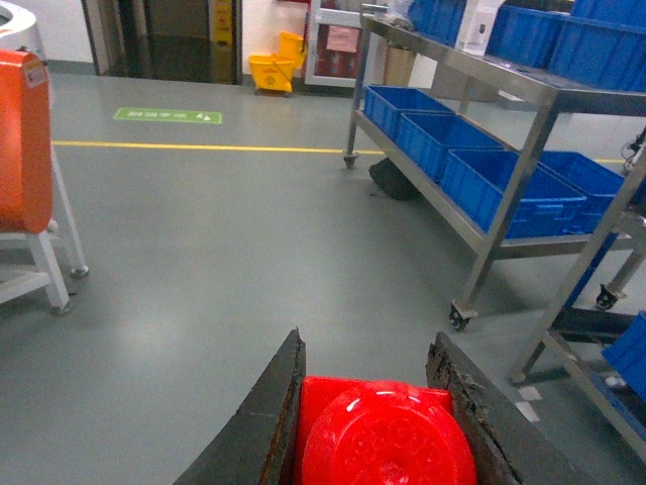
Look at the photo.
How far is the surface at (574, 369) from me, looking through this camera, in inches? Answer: 44.5 in
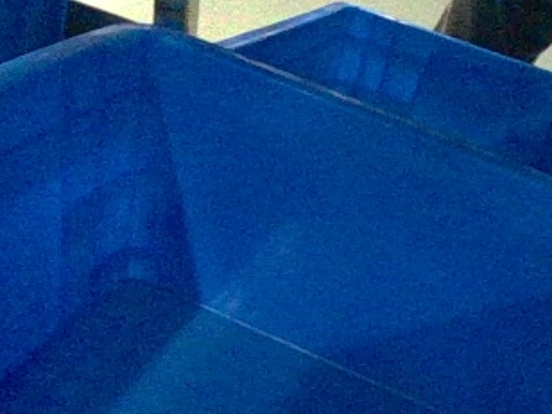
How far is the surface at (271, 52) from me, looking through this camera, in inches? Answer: 23.8 in
